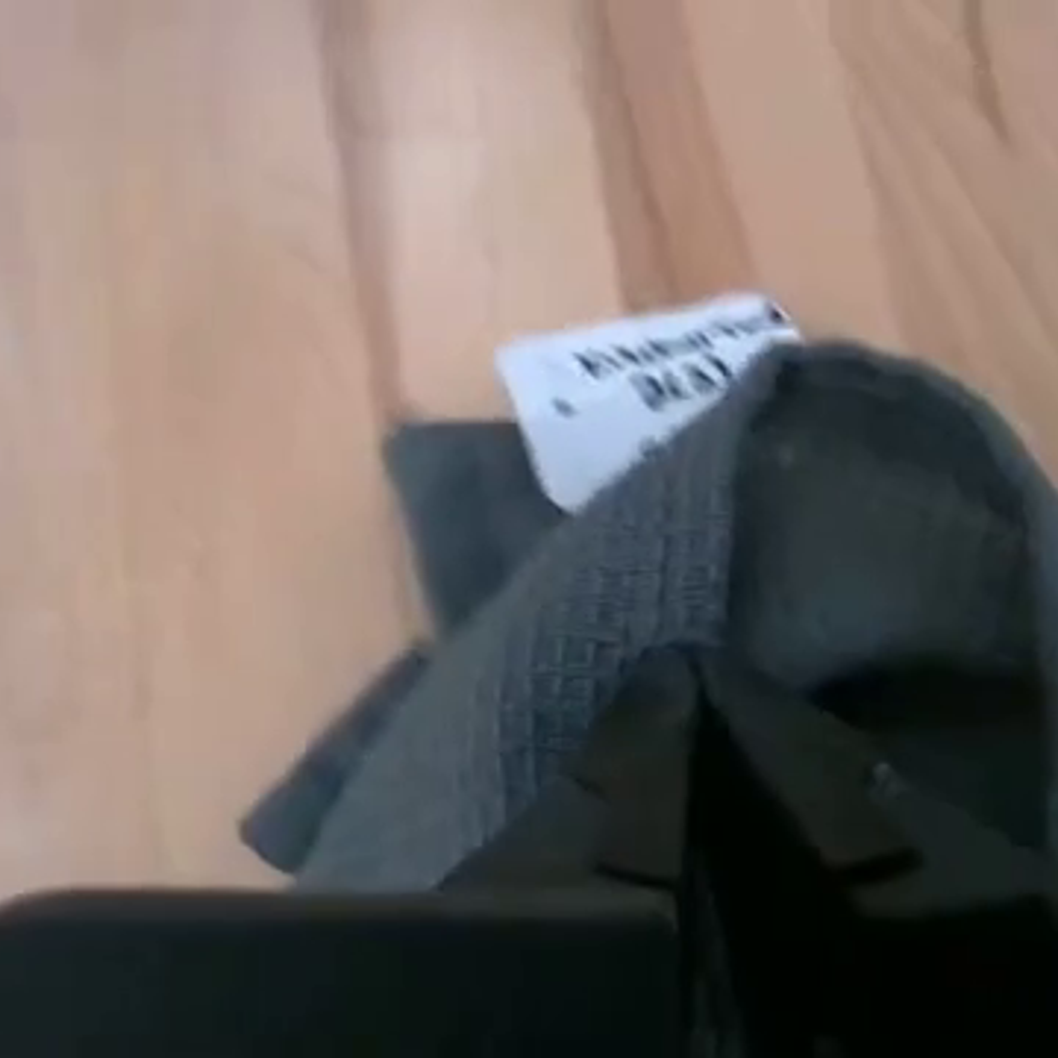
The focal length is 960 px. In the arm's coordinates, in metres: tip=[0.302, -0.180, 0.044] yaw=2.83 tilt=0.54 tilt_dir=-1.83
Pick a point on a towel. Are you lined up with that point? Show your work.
Towel: pixel (827, 615)
Spot straight below the gripper: (664, 713)
Offset right in the image: about 0.018 m
Offset up in the image: about 0.011 m
Image right, in the arm's axes = (cos(yaw), sin(yaw)) = (cos(2.83), sin(2.83)) = (-0.952, 0.307)
Image up, in the arm's axes = (-sin(yaw), cos(yaw)) = (-0.307, -0.952)
Move = offset right * image right + offset up * image up = 0.018 * (-0.952, 0.307) + 0.011 * (-0.307, -0.952) = (-0.021, -0.005) m
New position = tip + move = (0.302, -0.180) + (-0.021, -0.005) = (0.281, -0.185) m
Distance to move = sqrt((-0.021)^2 + (-0.005)^2) = 0.022 m
Lined up (within 0.02 m)? 0.022 >= 0.02, so no
